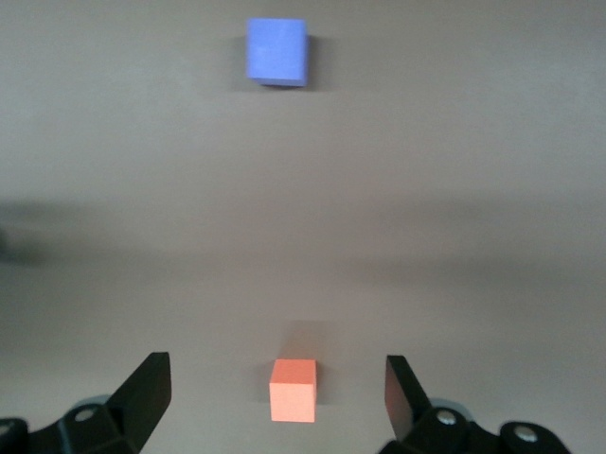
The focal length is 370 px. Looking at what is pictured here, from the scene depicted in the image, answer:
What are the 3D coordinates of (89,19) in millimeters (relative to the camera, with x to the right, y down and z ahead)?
(-267, -259, 448)

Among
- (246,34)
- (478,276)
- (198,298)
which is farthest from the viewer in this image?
(198,298)

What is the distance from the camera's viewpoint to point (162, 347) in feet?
1.860

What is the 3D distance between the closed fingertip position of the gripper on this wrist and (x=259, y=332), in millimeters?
399

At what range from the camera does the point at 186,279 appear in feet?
1.748

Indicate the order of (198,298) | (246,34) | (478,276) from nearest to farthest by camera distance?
1. (246,34)
2. (478,276)
3. (198,298)

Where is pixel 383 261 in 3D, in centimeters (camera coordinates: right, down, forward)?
(10.7, 4.6, 50.5)

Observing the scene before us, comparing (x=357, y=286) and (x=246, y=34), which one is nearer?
(x=246, y=34)

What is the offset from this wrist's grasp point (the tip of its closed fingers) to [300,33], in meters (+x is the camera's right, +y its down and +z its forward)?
(0.006, -0.265, 0.219)

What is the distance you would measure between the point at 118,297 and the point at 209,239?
0.574ft

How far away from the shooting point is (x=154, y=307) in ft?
1.801

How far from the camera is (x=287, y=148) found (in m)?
0.474

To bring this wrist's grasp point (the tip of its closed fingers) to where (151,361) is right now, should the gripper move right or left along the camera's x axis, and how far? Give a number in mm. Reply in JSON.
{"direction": "left", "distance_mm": 47}

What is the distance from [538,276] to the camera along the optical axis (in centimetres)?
49.5

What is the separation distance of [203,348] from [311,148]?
13.51 inches

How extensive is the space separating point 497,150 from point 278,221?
0.294 metres

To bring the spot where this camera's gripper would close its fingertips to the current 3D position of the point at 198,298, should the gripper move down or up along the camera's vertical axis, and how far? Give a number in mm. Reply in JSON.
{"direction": "down", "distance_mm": 44}

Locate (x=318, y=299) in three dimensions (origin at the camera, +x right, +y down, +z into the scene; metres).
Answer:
(0.019, 0.102, 0.526)

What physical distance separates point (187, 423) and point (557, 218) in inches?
25.03

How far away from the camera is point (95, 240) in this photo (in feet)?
1.729

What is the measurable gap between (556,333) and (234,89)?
55.3 centimetres

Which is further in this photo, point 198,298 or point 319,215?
point 198,298

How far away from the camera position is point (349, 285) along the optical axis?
1.696 feet

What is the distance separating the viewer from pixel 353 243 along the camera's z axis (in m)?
0.501

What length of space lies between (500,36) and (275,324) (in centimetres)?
47.2

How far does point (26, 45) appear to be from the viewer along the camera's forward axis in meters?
0.462
